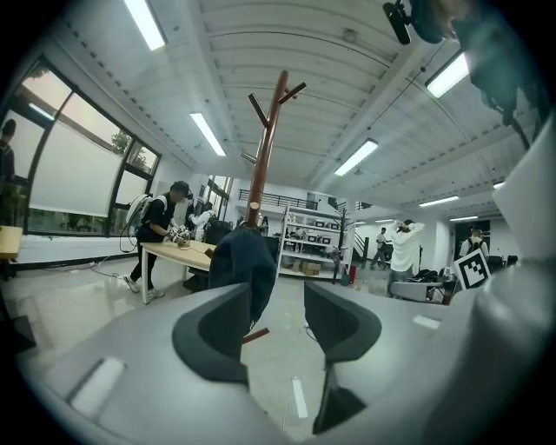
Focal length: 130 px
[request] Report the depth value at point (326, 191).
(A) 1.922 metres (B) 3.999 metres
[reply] (B) 3.999 metres
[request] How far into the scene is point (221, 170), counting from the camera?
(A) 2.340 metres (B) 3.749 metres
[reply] (B) 3.749 metres
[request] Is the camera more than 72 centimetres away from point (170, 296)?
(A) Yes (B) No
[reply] (A) Yes
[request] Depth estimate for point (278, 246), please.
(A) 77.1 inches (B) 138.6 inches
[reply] (B) 138.6 inches
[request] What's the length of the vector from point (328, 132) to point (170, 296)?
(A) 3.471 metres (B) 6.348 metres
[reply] (A) 3.471 metres
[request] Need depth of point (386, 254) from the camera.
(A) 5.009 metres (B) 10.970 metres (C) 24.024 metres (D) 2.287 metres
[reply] (A) 5.009 metres
